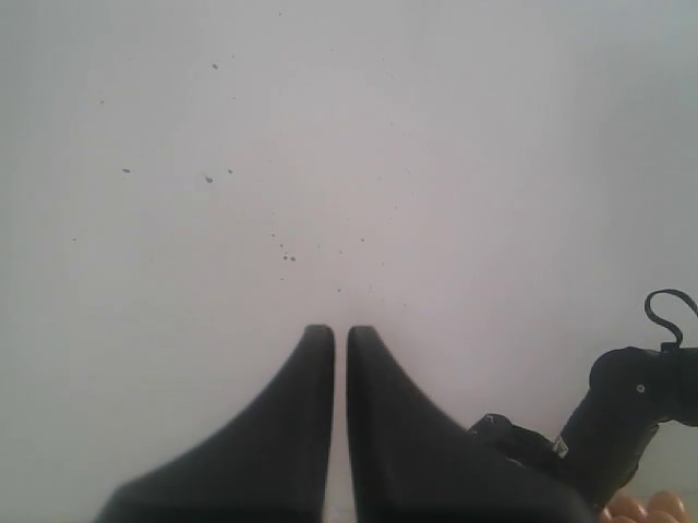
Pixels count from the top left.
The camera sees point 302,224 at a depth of 59.1 centimetres.
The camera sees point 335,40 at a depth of 58.0 centimetres.
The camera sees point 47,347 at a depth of 53.1 centimetres.
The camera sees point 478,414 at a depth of 65.6 centimetres.
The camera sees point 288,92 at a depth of 57.2 centimetres.
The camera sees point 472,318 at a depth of 64.5 centimetres.
